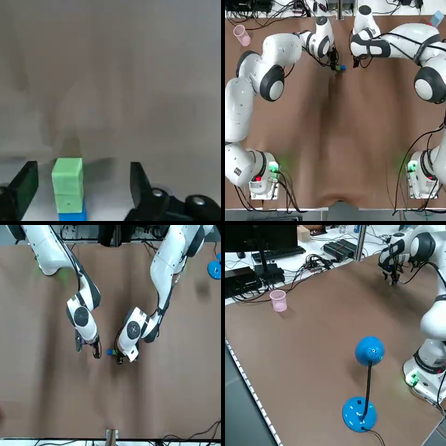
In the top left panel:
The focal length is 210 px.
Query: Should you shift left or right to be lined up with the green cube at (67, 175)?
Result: Left.
